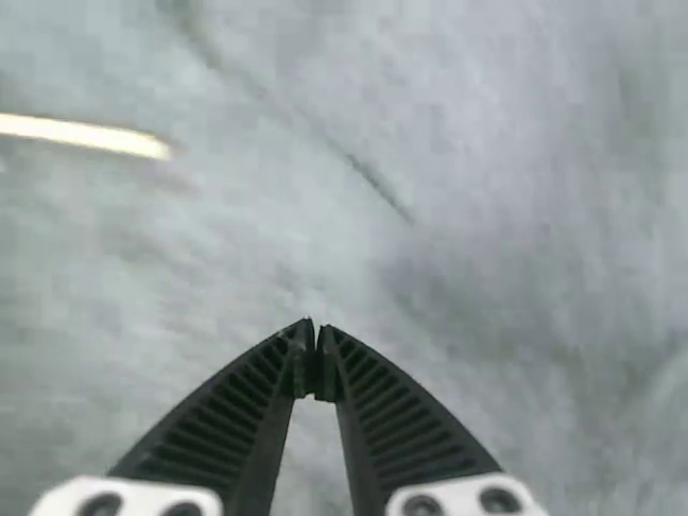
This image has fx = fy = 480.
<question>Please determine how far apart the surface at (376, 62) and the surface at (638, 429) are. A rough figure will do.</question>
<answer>Roughly 17 cm.</answer>
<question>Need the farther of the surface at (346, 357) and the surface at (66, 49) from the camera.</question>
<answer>The surface at (66, 49).</answer>
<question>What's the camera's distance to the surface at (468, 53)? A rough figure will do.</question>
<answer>Roughly 16 cm.</answer>
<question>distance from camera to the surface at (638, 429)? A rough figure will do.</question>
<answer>Roughly 19 cm.</answer>
